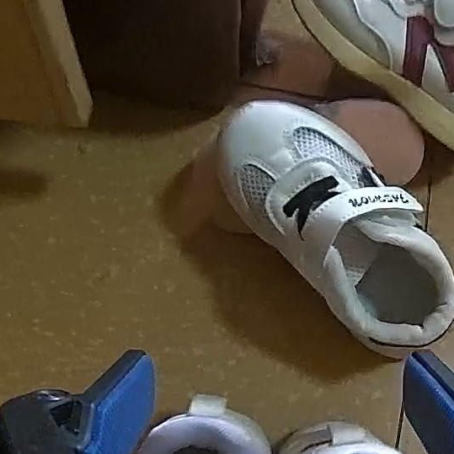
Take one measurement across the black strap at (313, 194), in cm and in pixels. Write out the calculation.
Actual size ≈ 2.7 cm
Endpoints: (294, 217), (331, 176)
Apparent size = √((331 - 294)² + (217 - 176)²) = 55 px
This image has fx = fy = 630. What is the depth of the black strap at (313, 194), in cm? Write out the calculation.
Distance = focal length × actual size / apparent size = 630 × 2.7 / 55 = 30.9 cm
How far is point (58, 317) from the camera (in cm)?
34.4
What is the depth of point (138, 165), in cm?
38.9
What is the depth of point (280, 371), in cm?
33.9
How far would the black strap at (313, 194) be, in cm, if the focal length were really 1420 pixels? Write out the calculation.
Distance = focal length × actual size / apparent size = 1420 × 2.7 / 55 = 69.7 cm
